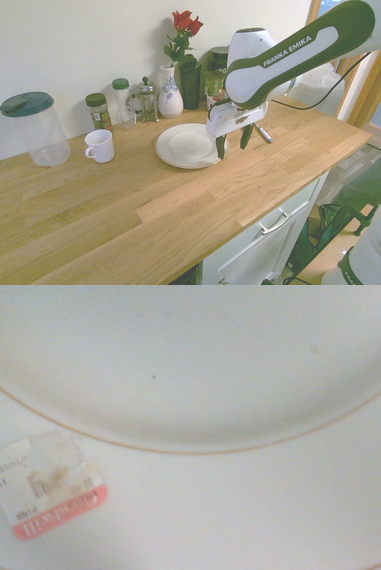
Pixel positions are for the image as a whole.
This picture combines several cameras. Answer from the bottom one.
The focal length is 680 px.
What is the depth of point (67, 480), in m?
0.181
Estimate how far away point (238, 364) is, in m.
0.193
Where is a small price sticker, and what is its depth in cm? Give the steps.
Pixel: (47, 485)
Opposite edges: (24, 438), (66, 520)
Size in pixels = √((66 − 24)² + (520 − 438)²) = 92 px
Physical size ≈ 2.5 cm
Distance = focal length × physical size ÷ size in pixels = 680 × 2.5 ÷ 92 = 18.5 cm
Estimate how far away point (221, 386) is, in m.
0.193
